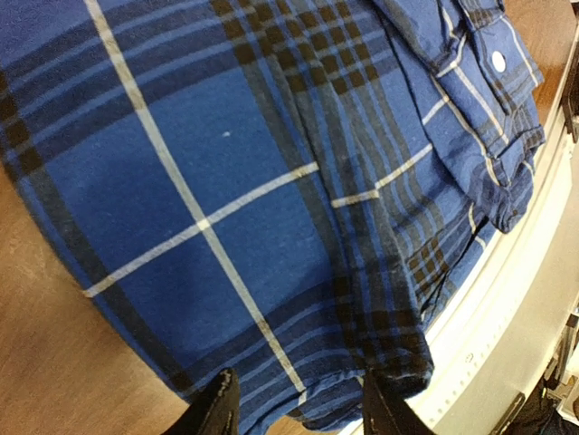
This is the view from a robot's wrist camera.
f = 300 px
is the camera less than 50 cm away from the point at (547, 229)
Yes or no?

yes

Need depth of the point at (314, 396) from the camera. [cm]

12.7

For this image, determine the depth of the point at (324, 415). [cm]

12.9

